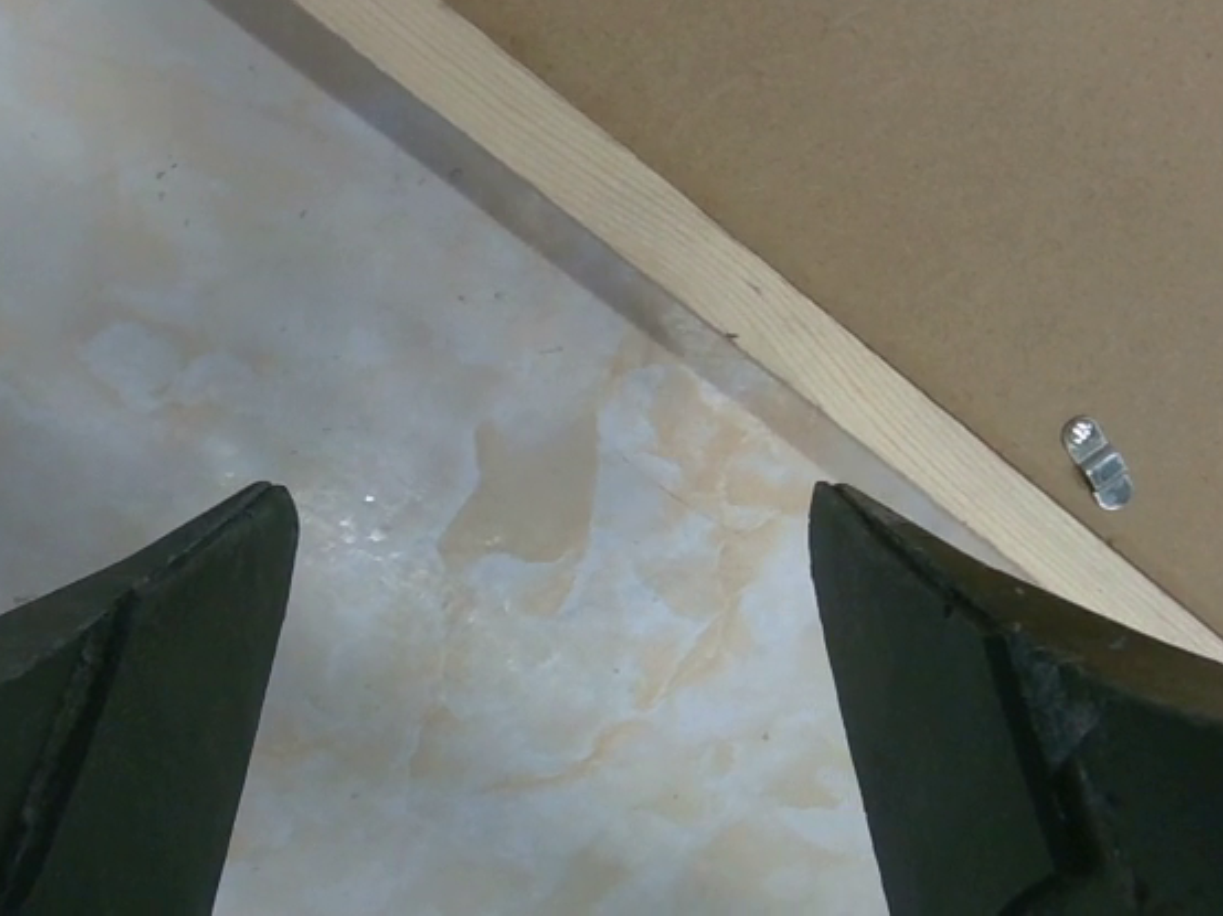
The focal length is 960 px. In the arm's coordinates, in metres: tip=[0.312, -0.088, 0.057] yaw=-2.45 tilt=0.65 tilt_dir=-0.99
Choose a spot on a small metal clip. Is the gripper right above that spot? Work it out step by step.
Small metal clip: at (1096, 458)
Going straight down, the gripper lands at: (533, 435)
Gap right in the image ~ 0.117 m
Gap up in the image ~ -0.006 m
Image right, in the arm's axes = (cos(yaw), sin(yaw)) = (cos(-2.45), sin(-2.45)) = (-0.770, -0.638)
Image up, in the arm's axes = (-sin(yaw), cos(yaw)) = (0.638, -0.770)
Move = gap right * image right + gap up * image up = 0.117 * (-0.770, -0.638) + (-0.006) * (0.638, -0.770) = (-0.094, -0.070) m
New position = tip + move = (0.312, -0.088) + (-0.094, -0.070) = (0.218, -0.158) m
Distance to move = sqrt((-0.094)**2 + (-0.070)**2) = 0.117 m
Lined up (within 0.02 m)? 0.117 >= 0.02, so no
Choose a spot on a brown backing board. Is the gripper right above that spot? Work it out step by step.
Brown backing board: at (1058, 104)
Going straight down, the gripper lands at: (533, 435)
Gap right in the image ~ 0.098 m
Gap up in the image ~ 0.064 m
Image right, in the arm's axes = (cos(yaw), sin(yaw)) = (cos(-2.45), sin(-2.45)) = (-0.770, -0.638)
Image up, in the arm's axes = (-sin(yaw), cos(yaw)) = (0.638, -0.770)
Move = gap right * image right + gap up * image up = 0.098 * (-0.770, -0.638) + 0.064 * (0.638, -0.770) = (-0.035, -0.112) m
New position = tip + move = (0.312, -0.088) + (-0.035, -0.112) = (0.277, -0.200) m
Distance to move = sqrt((-0.035)**2 + (-0.112)**2) = 0.117 m
Lined up (within 0.02 m)? 0.117 >= 0.02, so no
